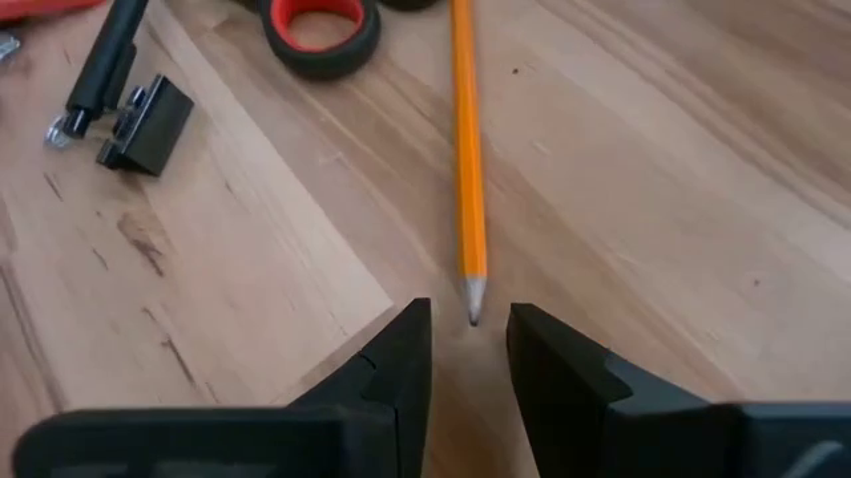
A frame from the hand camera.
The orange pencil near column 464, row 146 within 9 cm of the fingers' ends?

Yes

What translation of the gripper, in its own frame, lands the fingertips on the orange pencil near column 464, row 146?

0.1 cm left, 3.6 cm up, 3.6 cm forward

